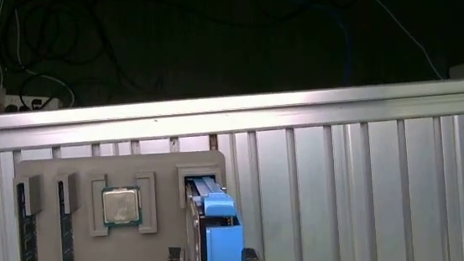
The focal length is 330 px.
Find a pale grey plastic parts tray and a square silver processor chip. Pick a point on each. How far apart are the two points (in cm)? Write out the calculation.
Pale grey plastic parts tray: at (154, 167), depth ≈ 32.9 cm
Square silver processor chip: at (122, 206), depth ≈ 31.6 cm
Gap across the image ≈ 4.7 cm
Depth gap = 32.9 - 31.6 = 1.3 cm
Distance = √(gap across the image² + depth gap²) = √(4.7² + 1.3²) = 4.9 cm
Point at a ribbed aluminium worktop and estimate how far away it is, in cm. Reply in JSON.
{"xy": [331, 196], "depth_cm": 34.5}
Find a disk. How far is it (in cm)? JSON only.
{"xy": [216, 234], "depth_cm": 18.0}
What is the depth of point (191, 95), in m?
1.164
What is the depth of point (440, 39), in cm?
120.9
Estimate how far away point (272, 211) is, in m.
0.343
